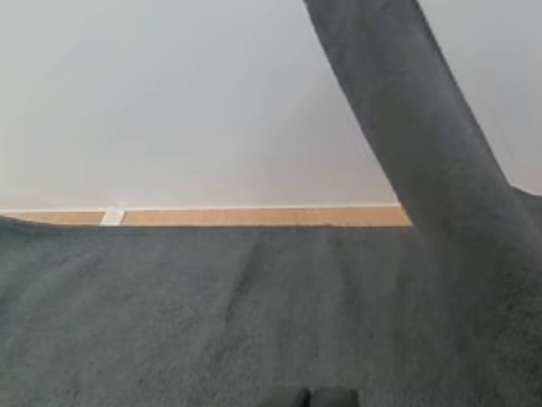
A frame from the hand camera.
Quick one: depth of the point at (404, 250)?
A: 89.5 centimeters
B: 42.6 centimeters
B

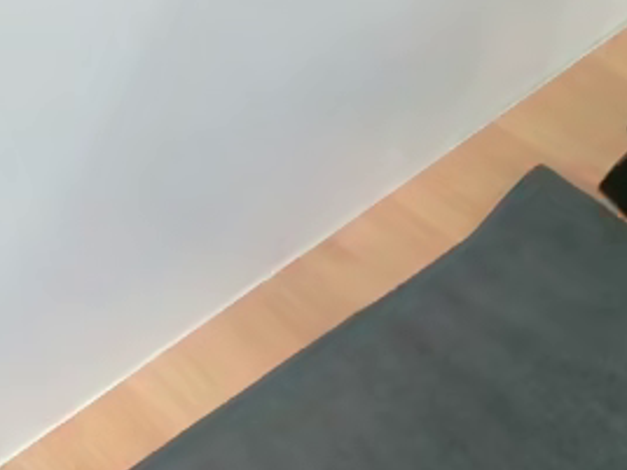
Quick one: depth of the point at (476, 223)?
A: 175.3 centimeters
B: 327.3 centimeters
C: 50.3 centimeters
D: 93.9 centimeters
C

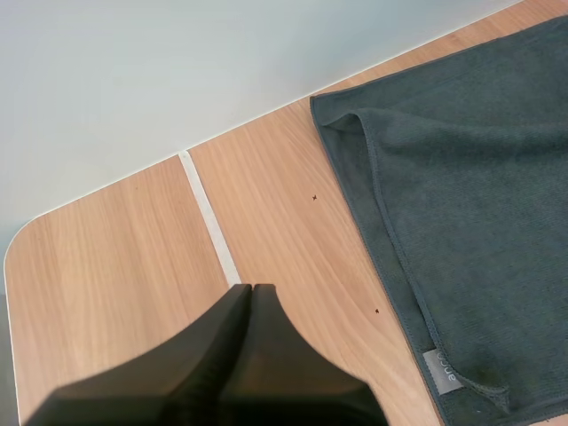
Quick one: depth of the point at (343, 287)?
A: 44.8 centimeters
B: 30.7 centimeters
B

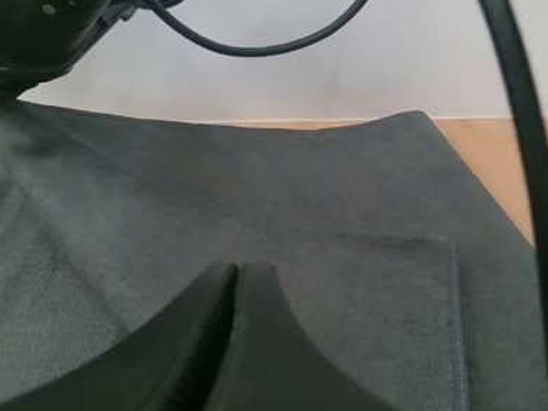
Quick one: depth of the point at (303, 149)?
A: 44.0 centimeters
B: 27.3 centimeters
A

